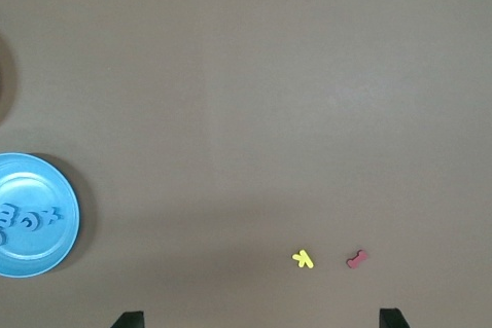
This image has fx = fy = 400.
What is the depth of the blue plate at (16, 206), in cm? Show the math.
True size ≈ 19.5 cm
Edges: (18, 153), (18, 277)
Size in pixels = 277 − 153 = 124 px
Depth = focal length × true size / size in pixels = 400 × 19.5 / 124 = 62.9 cm
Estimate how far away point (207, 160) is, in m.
0.634
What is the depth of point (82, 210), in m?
0.640
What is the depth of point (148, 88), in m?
0.624
